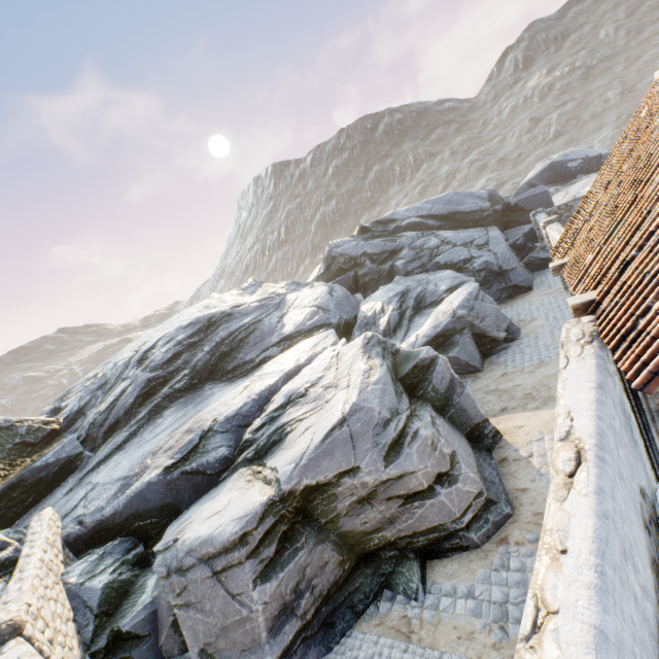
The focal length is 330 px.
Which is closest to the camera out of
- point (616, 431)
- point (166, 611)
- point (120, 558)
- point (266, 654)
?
point (616, 431)

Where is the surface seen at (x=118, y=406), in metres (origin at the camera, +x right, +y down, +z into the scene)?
(-8.36, 3.05, 13.09)

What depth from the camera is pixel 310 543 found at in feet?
18.3

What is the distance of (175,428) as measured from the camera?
10.4 m

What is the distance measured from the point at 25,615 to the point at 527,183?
3359 centimetres

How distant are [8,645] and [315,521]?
160 inches

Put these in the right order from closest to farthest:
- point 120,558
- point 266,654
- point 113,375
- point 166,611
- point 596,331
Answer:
point 596,331, point 266,654, point 166,611, point 120,558, point 113,375

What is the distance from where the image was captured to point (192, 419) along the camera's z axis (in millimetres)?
10414

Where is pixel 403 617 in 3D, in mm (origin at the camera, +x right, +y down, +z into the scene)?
(1159, 4531, 5188)

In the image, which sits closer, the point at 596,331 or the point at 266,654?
the point at 596,331

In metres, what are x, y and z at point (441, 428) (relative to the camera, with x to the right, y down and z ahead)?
(2.16, 1.92, 6.37)

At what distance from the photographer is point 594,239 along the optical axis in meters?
6.39

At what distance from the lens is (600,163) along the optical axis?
78.5 ft

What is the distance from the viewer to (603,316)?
453 centimetres

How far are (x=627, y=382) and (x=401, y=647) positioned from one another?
16.0 ft

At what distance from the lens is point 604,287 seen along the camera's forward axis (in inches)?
197

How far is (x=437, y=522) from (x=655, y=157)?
7.12 m

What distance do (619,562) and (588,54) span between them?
105 metres

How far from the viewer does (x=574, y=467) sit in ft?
9.11

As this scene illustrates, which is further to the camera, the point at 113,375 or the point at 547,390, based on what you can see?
the point at 113,375

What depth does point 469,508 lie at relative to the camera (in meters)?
5.68

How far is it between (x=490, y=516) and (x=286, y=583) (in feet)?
12.0

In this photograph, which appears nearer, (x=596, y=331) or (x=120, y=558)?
(x=596, y=331)
